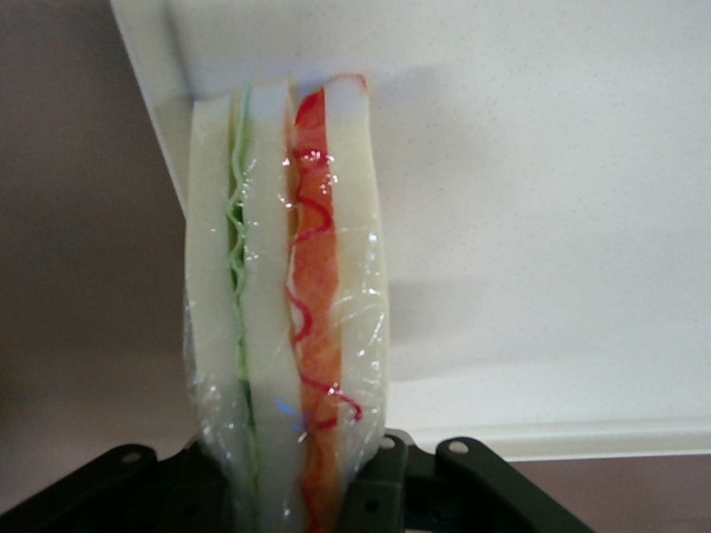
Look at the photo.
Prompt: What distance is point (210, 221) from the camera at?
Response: 111 millimeters

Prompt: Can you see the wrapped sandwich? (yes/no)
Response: yes

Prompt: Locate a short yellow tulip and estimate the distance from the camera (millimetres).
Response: I don't see a short yellow tulip.

